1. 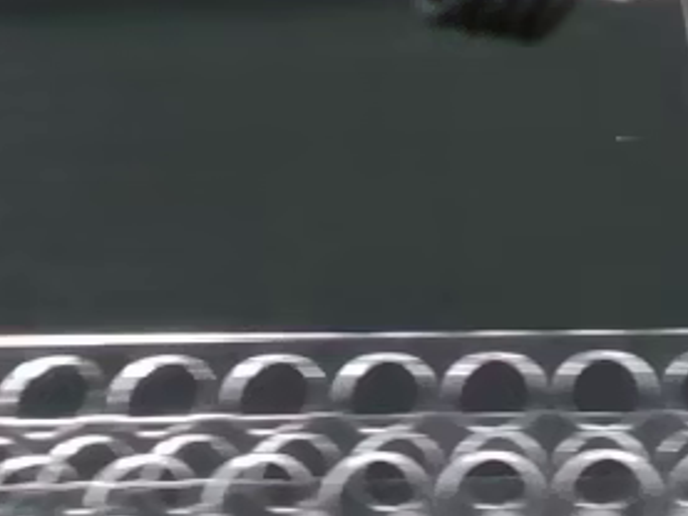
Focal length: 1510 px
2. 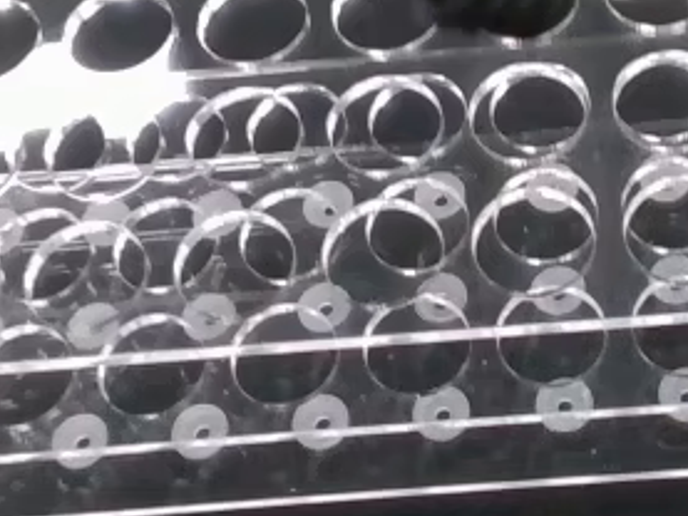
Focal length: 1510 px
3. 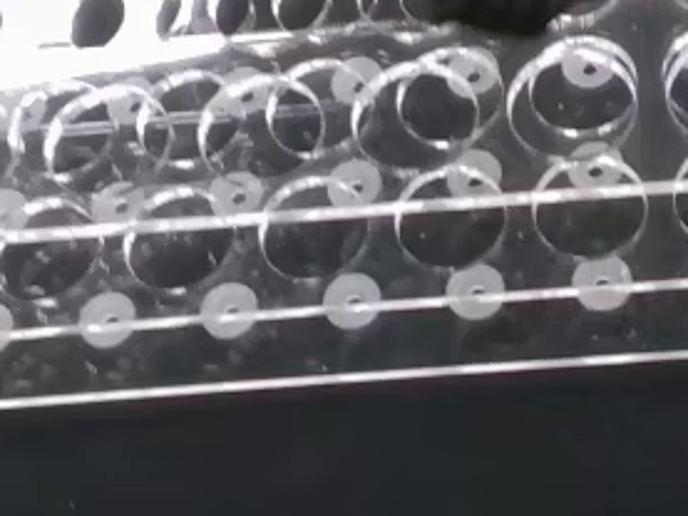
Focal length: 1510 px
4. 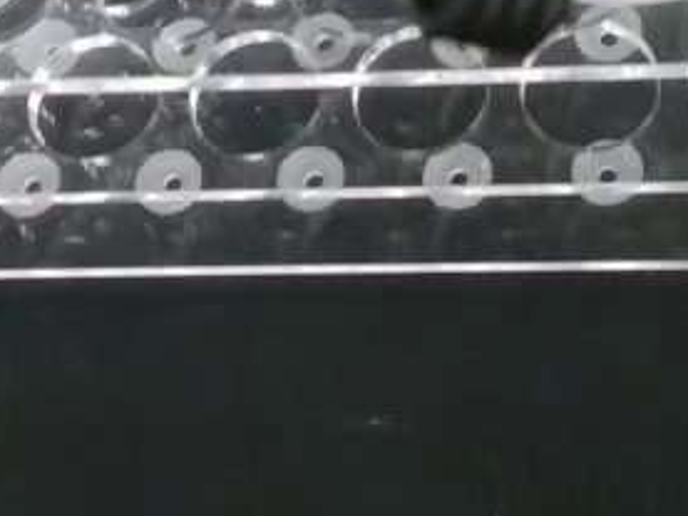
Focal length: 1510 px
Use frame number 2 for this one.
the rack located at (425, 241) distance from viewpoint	30.8 cm
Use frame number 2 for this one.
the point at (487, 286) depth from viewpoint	29.9 cm
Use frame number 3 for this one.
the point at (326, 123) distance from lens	29.6 cm
